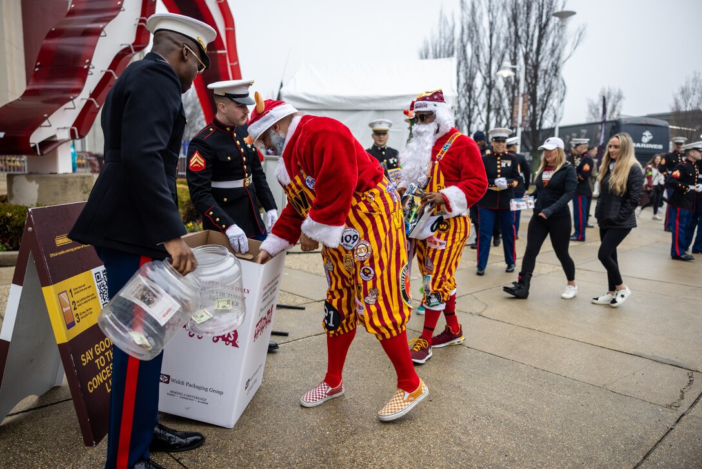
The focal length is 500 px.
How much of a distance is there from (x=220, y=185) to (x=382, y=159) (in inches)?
185

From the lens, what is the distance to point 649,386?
3.41m

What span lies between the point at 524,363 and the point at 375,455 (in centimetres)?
172

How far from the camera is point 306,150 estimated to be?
101 inches

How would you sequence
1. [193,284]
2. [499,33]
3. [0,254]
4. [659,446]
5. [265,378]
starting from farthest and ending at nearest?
[499,33] → [0,254] → [265,378] → [659,446] → [193,284]

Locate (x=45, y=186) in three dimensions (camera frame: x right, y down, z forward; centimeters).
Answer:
(-426, -67, 698)

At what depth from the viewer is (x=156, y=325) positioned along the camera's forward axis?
2.01m

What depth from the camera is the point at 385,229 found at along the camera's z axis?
8.85 ft

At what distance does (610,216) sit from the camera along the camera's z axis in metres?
5.36

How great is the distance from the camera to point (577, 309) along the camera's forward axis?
5293 millimetres

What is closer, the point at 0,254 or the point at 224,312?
the point at 224,312

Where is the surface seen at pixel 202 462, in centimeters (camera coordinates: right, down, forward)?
(-71, 109, 239)

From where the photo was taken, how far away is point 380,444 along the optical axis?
2607 millimetres

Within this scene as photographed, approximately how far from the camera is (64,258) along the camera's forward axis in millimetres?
2523

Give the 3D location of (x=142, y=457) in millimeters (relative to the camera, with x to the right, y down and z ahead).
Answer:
(-898, 959, 2162)

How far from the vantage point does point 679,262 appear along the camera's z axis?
325 inches

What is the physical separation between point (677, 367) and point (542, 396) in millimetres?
1363

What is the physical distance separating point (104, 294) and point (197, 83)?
513cm

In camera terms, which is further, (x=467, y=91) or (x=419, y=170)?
(x=467, y=91)

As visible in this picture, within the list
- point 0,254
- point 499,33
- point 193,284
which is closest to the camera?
point 193,284

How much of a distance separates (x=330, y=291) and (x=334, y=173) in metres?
0.81

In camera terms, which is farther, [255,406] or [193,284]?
[255,406]

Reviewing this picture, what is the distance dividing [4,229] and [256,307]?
497 cm
